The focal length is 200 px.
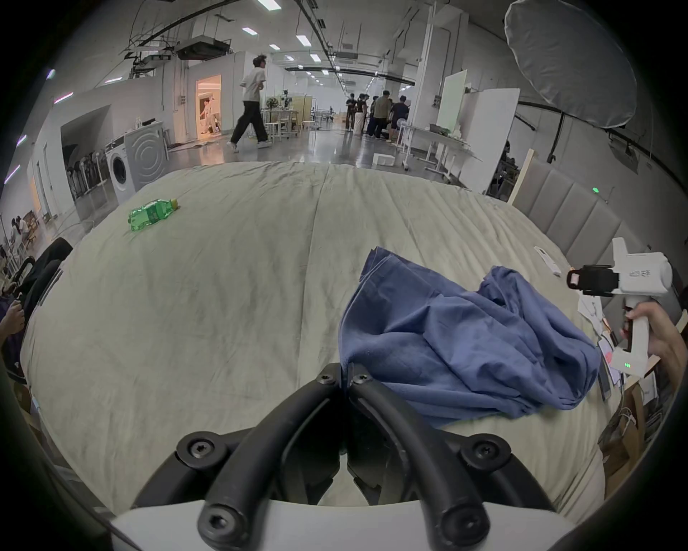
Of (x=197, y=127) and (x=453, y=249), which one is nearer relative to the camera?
(x=453, y=249)

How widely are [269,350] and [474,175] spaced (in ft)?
11.15

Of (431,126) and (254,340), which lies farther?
(431,126)

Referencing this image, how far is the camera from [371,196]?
0.58m

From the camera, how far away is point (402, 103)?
4.54m

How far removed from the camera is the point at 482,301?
0.24 metres

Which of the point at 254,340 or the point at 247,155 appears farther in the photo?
the point at 247,155

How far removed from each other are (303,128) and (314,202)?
6.40m

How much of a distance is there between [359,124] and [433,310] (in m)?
6.82

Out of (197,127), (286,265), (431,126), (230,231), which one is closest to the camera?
(286,265)

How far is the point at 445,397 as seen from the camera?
0.15 meters

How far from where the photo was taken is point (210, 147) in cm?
367.2

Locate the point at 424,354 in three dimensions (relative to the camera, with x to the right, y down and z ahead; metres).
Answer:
(0.084, 0.082, 0.194)

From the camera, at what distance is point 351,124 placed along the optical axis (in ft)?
17.75

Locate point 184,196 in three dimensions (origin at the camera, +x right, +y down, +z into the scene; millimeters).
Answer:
(-521, -261, 500)

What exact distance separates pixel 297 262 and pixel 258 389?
204 millimetres

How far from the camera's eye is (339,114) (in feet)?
17.92

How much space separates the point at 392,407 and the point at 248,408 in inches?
6.87

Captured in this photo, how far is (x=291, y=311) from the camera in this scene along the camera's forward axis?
0.26m

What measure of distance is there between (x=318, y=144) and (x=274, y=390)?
4819 millimetres

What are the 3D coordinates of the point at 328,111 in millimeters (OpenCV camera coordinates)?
(-521, -5528, 5390)

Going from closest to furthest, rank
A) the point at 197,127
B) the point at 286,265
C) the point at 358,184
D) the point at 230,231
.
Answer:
the point at 286,265, the point at 230,231, the point at 358,184, the point at 197,127

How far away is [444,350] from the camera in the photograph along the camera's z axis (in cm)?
19.4
